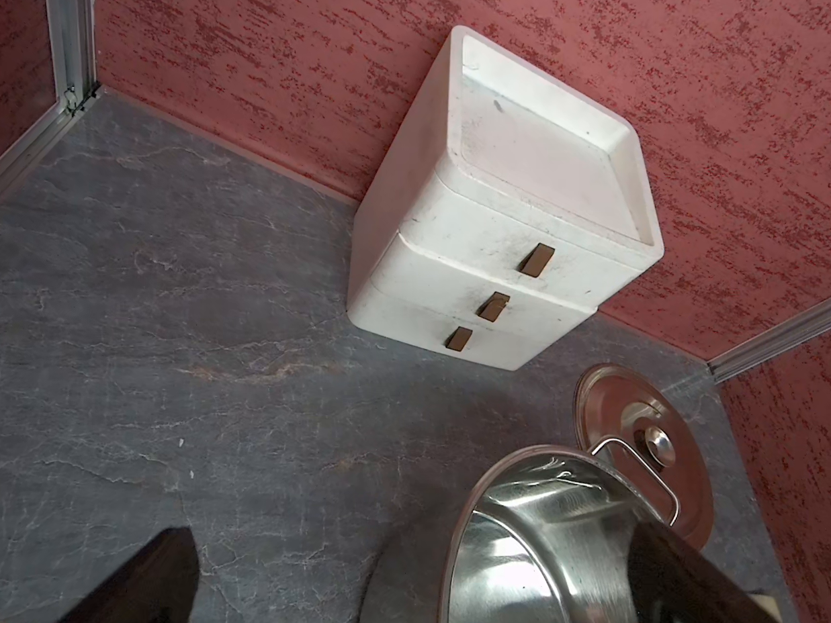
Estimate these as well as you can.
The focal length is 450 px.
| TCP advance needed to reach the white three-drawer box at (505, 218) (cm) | 34.5 |
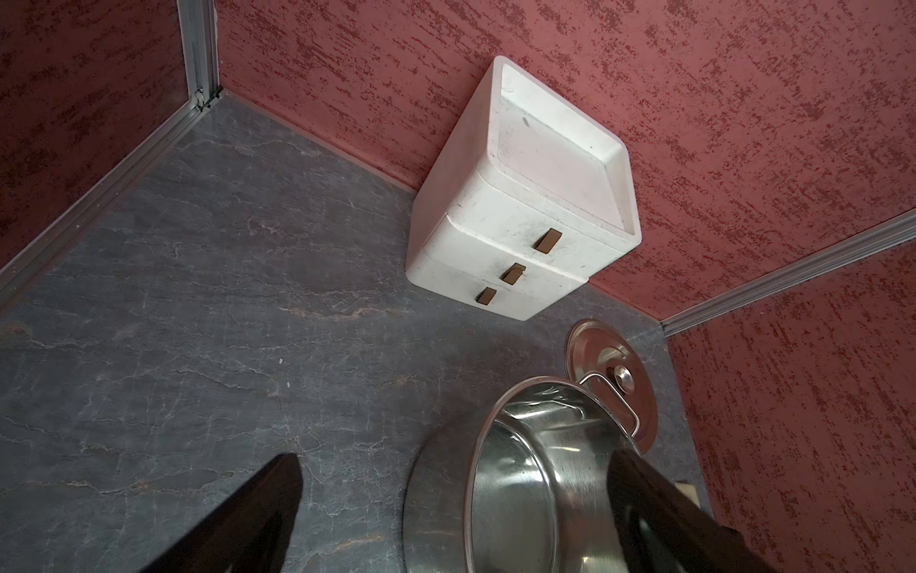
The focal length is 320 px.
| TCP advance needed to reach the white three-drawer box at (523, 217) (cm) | 34.4 |
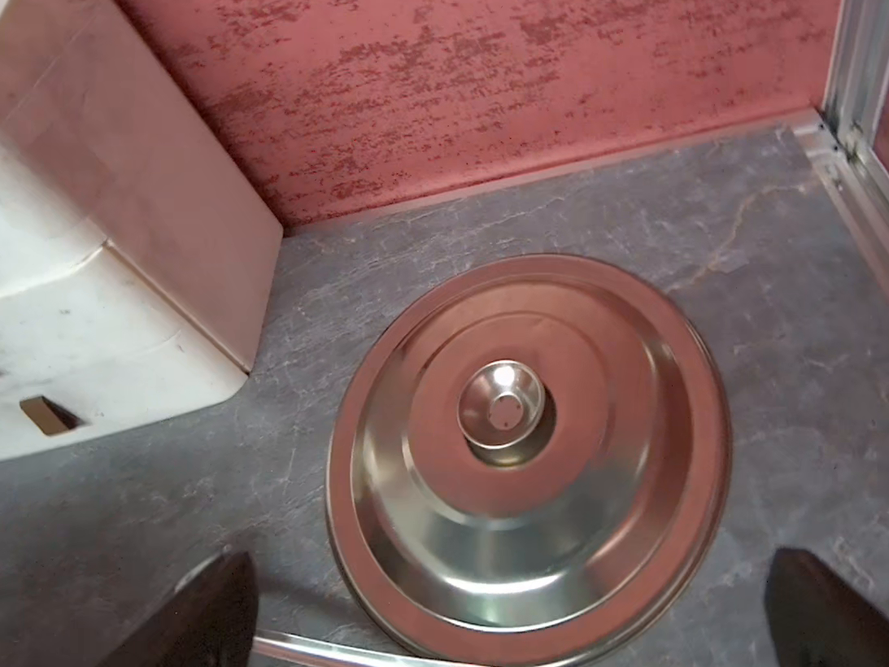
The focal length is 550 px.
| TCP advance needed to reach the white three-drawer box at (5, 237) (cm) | 22.2 |
